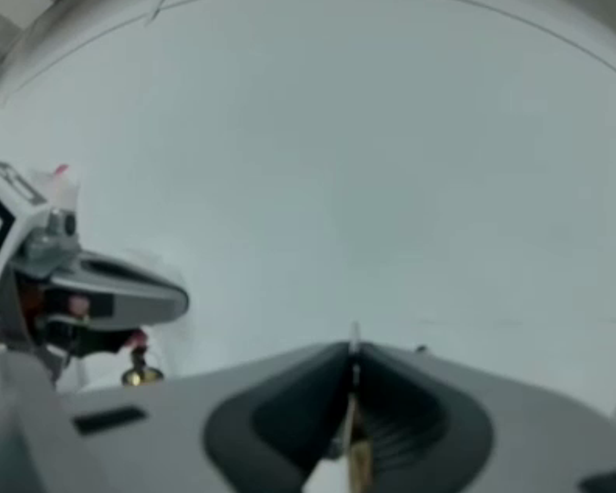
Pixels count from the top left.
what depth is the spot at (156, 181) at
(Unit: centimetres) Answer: 68.2 cm
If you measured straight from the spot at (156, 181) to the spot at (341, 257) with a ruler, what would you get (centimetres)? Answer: 61.9 cm
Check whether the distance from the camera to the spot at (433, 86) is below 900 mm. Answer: yes
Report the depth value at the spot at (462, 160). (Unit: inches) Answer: 19.4 in
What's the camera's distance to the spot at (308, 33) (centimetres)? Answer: 58.6 cm
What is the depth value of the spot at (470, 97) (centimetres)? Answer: 48.3 cm
